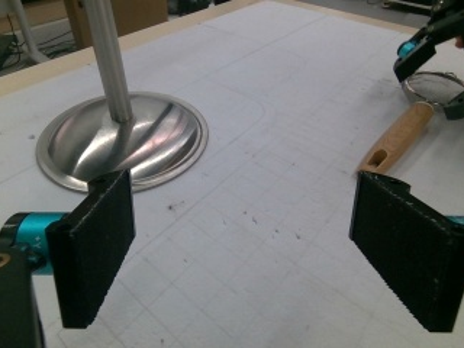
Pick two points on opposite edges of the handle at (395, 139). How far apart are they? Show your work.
Physical size ≈ 2.1 cm
Edges: (386, 131), (406, 148)
Apparent size = √((406 − 386)² + (148 − 131)²) = 26 px
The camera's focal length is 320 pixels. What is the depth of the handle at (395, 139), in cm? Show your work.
Depth = focal length × physical size ÷ apparent size = 320 × 2.1 ÷ 26 = 25.8 cm
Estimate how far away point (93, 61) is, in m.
0.401
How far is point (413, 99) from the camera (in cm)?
33.1
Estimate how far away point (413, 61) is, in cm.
29.9
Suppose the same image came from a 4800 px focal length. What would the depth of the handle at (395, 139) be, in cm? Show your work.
Depth = focal length × physical size ÷ apparent size = 4800 × 2.1 ÷ 26 = 387.7 cm
